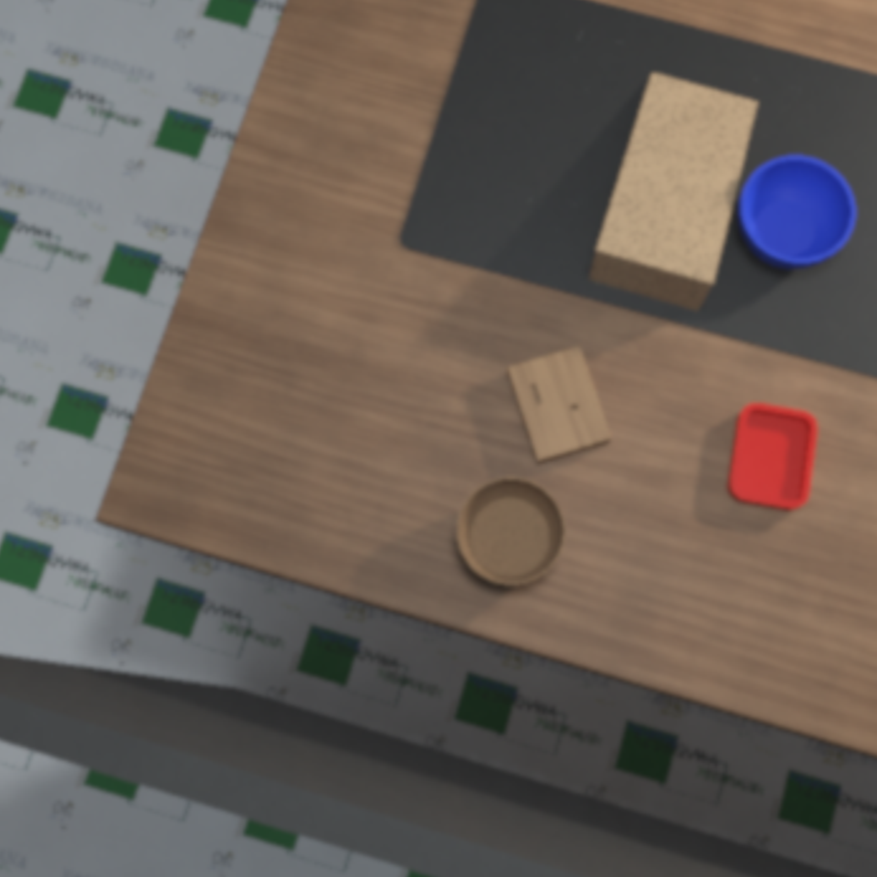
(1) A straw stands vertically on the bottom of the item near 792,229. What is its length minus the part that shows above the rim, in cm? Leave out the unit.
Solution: 4
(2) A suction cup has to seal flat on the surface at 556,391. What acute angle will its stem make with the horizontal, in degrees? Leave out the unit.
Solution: 89
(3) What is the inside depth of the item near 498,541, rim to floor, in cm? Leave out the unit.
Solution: 3
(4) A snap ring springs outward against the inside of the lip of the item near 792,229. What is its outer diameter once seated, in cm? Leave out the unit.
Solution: 8
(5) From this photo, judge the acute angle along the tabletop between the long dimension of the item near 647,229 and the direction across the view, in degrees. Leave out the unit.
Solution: 72
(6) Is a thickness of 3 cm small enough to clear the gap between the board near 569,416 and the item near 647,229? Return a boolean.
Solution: True
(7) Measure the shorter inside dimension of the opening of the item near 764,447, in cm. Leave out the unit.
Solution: 5
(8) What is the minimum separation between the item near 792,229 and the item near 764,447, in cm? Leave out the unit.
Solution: 11
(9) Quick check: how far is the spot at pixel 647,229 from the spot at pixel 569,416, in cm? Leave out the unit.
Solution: 16
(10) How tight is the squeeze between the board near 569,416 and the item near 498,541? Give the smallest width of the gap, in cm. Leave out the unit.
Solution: 2
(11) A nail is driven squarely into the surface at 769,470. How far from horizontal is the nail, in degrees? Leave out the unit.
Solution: 90
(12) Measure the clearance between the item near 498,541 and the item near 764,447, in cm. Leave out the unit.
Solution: 14
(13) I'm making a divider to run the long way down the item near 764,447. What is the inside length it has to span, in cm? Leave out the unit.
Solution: 7
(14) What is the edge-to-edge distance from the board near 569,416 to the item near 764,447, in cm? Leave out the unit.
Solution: 10
